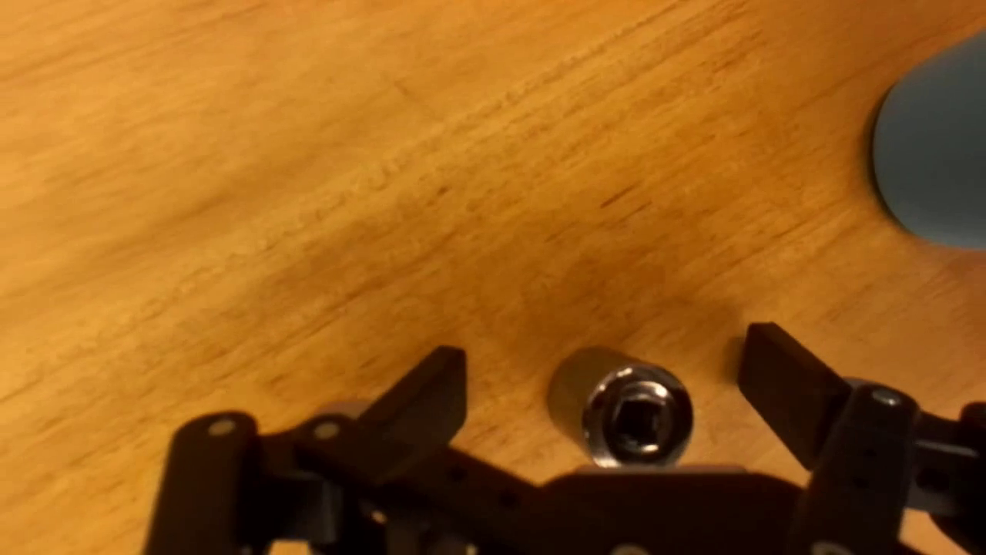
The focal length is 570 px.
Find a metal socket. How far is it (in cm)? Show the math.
Location: (615, 404)
Opposite edges: (549, 387), (689, 437)
Span in pixels = √((689 − 549)² + (437 − 387)²) = 149 px
Real span ≈ 3.4 cm
Distance = focal length × real span / span in pixels = 570 × 3.4 / 149 = 13.0 cm
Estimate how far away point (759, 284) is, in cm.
15.5
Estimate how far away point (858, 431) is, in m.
0.10
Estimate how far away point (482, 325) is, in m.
0.14
